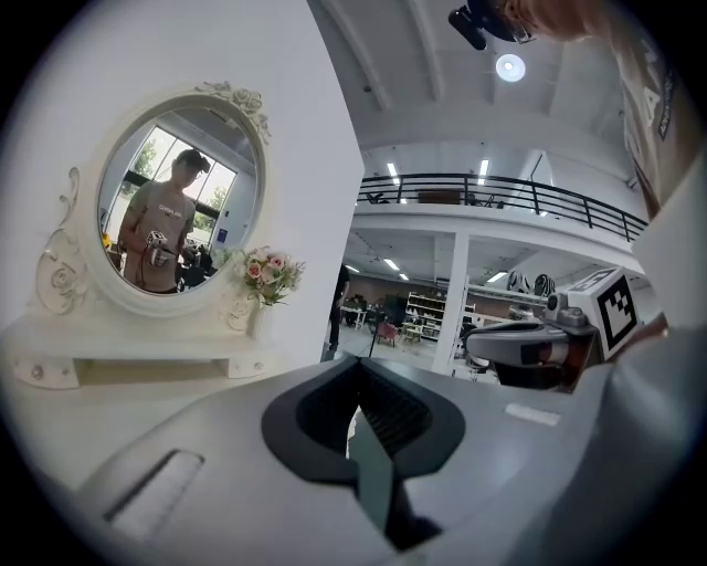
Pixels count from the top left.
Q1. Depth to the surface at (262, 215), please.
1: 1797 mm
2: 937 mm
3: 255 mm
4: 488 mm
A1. 4: 488 mm

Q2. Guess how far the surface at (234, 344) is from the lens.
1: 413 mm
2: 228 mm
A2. 1: 413 mm

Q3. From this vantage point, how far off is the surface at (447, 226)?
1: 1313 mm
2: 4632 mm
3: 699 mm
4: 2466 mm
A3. 4: 2466 mm

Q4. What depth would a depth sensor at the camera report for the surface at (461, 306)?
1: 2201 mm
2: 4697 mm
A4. 1: 2201 mm

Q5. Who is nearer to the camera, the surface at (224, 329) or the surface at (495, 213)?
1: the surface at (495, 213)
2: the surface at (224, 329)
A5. 2: the surface at (224, 329)

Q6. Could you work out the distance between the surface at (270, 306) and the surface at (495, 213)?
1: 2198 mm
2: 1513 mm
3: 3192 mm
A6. 3: 3192 mm

